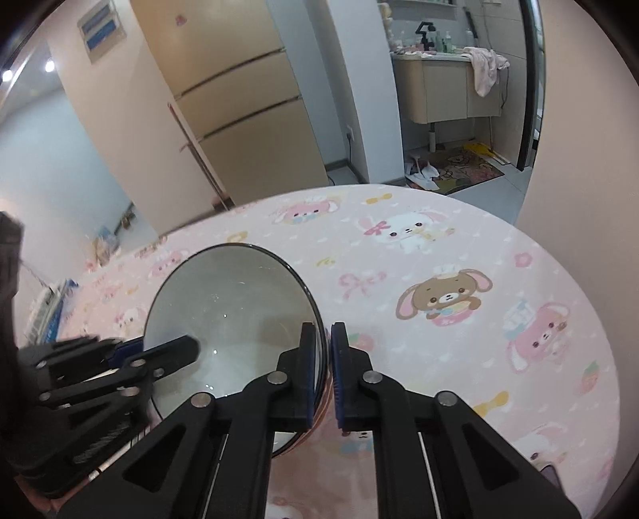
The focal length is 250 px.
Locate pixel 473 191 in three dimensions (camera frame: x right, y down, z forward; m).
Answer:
(0.974, -0.473, 1.271)

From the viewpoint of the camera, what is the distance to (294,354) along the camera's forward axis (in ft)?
0.300

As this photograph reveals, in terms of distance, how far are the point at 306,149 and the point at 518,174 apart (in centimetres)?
155.2

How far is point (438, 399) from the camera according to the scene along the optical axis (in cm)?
6.3

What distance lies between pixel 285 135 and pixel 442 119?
0.923 metres

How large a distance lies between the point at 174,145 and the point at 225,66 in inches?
31.28

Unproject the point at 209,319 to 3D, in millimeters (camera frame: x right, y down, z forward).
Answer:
(-70, 34, 144)

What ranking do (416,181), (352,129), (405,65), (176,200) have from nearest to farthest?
(405,65) → (352,129) → (416,181) → (176,200)

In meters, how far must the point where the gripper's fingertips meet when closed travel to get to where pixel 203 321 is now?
0.076

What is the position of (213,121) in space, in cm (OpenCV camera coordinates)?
(-46.9, -64.8, 88.1)

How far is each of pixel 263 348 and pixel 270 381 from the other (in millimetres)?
72

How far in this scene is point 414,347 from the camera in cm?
17.8

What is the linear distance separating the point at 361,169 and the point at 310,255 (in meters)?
1.343

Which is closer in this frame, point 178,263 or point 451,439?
point 451,439

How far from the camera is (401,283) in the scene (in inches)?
8.60

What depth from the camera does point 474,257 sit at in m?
0.212

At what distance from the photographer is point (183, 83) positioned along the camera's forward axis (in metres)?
0.703

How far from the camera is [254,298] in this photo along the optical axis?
5.57 inches

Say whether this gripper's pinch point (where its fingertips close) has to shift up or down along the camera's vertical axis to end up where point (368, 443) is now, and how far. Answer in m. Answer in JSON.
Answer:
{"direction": "down", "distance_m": 0.091}

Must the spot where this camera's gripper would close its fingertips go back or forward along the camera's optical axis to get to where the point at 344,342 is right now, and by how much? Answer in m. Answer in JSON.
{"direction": "back", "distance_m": 0.027}

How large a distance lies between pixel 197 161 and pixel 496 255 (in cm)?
146.2

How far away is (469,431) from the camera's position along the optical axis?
49 mm

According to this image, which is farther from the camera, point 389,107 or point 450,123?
point 450,123

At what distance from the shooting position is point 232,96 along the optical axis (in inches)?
32.21

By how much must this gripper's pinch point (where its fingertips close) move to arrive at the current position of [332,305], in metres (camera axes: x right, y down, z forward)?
(0.012, -0.001, 0.095)

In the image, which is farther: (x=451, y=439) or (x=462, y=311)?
(x=462, y=311)

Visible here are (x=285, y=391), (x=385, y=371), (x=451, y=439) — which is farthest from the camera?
(x=385, y=371)
